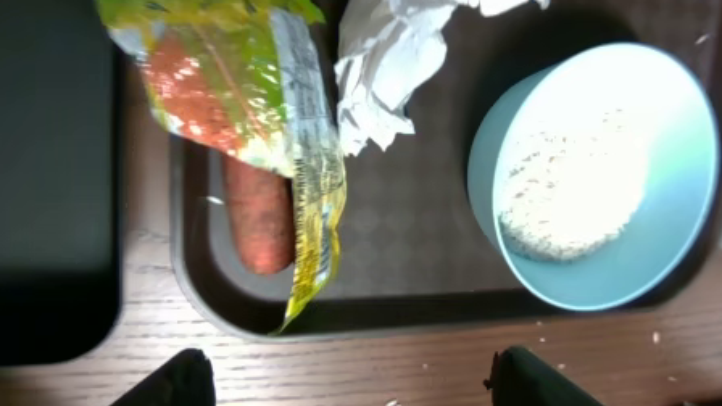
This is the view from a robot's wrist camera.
1. What's the camera depth reading for the spot at pixel (223, 248)?
a: 15.1 centimeters
b: 23.5 centimeters
b
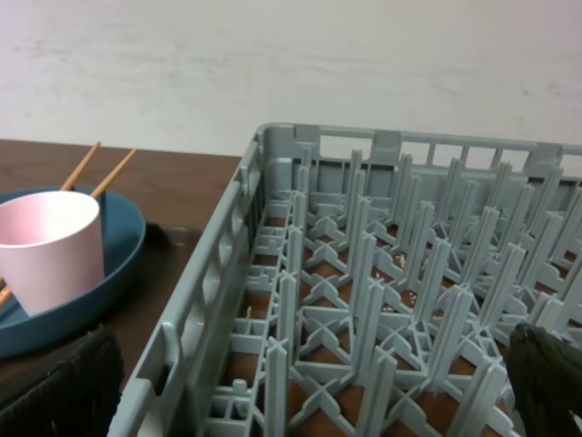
2. What's the camera depth reading for the spot at pixel (95, 279)?
a: 15.7 centimeters
b: 60.3 centimeters
c: 30.8 centimeters
c
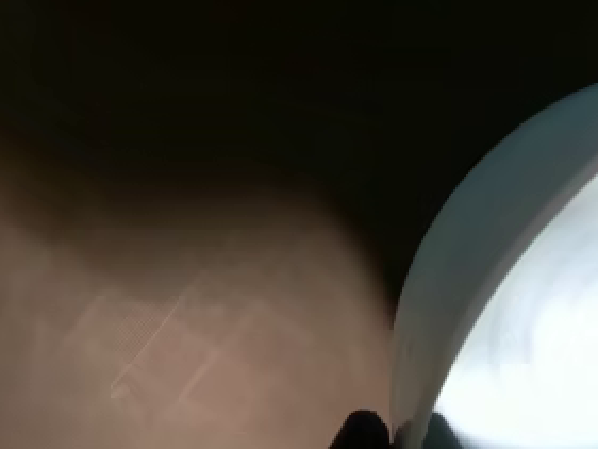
3. What's the camera depth reading for the spot at pixel (537, 377)?
a: 22.4 centimeters
b: 13.6 centimeters
b
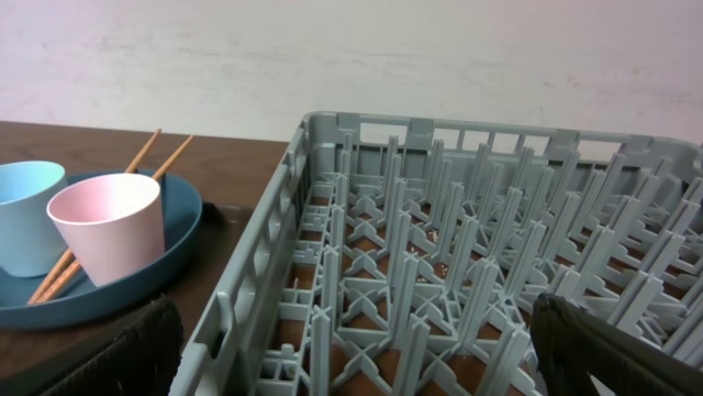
4. What's the camera depth reading for the spot at pixel (157, 306)?
a: 8.8 centimeters
b: 16.9 centimeters
a
